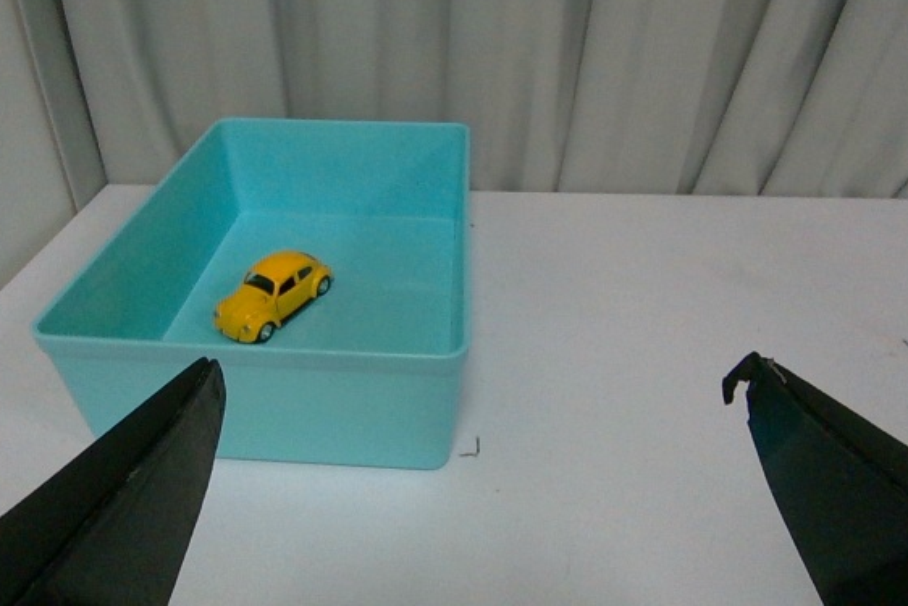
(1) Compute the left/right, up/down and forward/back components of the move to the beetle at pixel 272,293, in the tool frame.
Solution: Left: 11.2 centimeters, then down: 20.7 centimeters, then forward: 30.6 centimeters.
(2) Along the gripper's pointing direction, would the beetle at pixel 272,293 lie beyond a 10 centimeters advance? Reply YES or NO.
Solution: YES.
